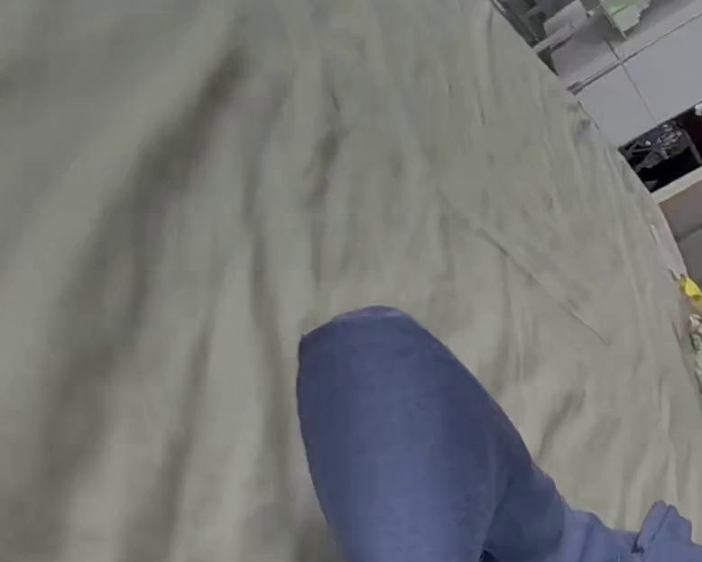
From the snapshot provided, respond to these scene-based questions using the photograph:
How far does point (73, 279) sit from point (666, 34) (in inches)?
155.66

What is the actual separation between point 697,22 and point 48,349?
12.868 ft

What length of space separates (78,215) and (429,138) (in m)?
0.278

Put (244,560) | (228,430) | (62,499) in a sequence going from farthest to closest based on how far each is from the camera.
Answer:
(228,430) > (244,560) > (62,499)

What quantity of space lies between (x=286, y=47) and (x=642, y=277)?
662 mm

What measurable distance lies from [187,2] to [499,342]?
27.9cm

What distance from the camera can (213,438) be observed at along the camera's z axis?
0.539 ft

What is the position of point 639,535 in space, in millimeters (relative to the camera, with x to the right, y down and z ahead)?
(230, 206, 337)

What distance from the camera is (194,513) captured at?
147 mm

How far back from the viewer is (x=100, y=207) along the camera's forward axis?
173 millimetres

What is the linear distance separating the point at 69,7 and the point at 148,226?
12.0cm

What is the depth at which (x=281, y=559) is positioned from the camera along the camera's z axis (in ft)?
0.518

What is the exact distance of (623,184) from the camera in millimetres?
990

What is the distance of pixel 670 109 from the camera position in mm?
2472

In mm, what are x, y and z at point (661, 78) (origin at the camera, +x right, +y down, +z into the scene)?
(1892, -1338, 2686)

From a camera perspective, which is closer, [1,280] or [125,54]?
[1,280]

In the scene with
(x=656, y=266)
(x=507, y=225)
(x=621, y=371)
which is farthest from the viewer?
(x=656, y=266)

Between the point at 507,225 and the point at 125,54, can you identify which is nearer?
the point at 125,54

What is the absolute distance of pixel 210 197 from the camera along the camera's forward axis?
0.210 metres

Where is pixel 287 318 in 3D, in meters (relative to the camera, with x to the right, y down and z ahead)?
(-0.026, 0.015, 0.210)

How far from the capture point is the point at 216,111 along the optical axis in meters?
0.233

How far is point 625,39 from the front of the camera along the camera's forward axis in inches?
127.62

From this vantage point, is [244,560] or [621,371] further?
[621,371]
